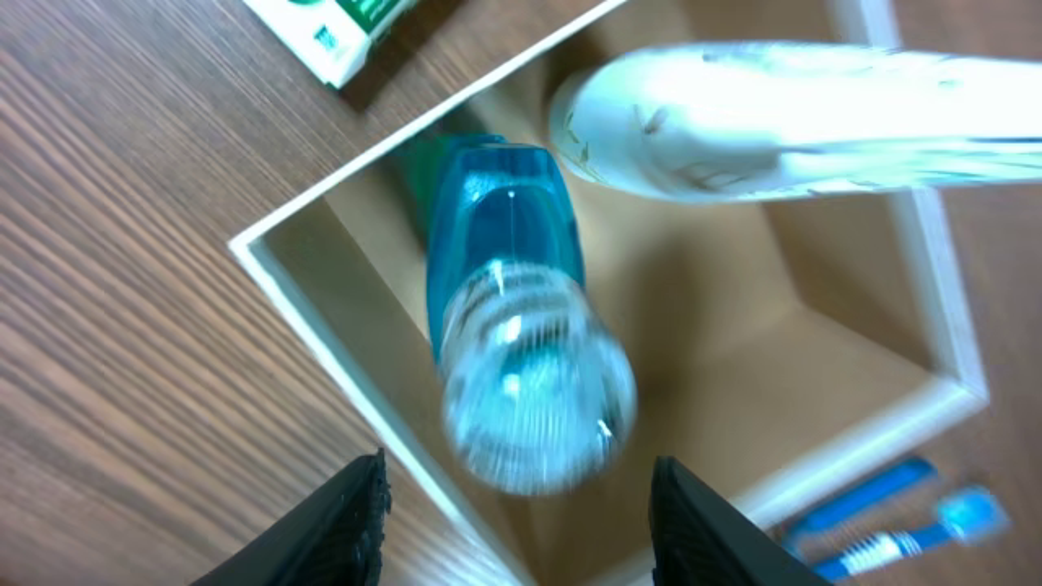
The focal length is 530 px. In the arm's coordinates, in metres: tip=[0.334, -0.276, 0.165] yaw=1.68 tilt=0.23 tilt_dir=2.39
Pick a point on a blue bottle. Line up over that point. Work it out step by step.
Blue bottle: at (533, 367)
Spot straight below the gripper: (457, 257)
Offset right in the image ~ 0.003 m
Offset up in the image ~ 0.021 m, after correcting for the viewing angle (in raw pixels, the point is below the landing spot)
Image right, in the arm's axes = (cos(yaw), sin(yaw)) = (cos(1.68), sin(1.68)) = (-0.109, 0.994)
Image up, in the arm's axes = (-sin(yaw), cos(yaw)) = (-0.994, -0.109)
Move = offset right * image right + offset up * image up = 0.003 * (-0.109, 0.994) + 0.021 * (-0.994, -0.109) = (-0.021, 0.001) m
New position = tip + move = (0.334, -0.276) + (-0.021, 0.001) = (0.313, -0.275) m
Length of the move = sqrt((-0.021)**2 + 0.001**2) = 0.021 m
Lined up before the move (within 0.02 m)? 0.021 >= 0.02, so no
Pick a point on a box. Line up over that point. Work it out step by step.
Box: at (783, 311)
Spot straight below the gripper: (457, 257)
Offset right in the image ~ 0.178 m
Offset up in the image ~ -0.034 m
Image right, in the arm's axes = (cos(yaw), sin(yaw)) = (cos(1.68), sin(1.68)) = (-0.109, 0.994)
Image up, in the arm's axes = (-sin(yaw), cos(yaw)) = (-0.994, -0.109)
Move = offset right * image right + offset up * image up = 0.178 * (-0.109, 0.994) + (-0.034) * (-0.994, -0.109) = (0.014, 0.181) m
New position = tip + move = (0.334, -0.276) + (0.014, 0.181) = (0.348, -0.095) m
Length of the move = sqrt(0.014**2 + 0.181**2) = 0.182 m
Lined up before the move (within 0.02 m)? 0.182 >= 0.02, so no
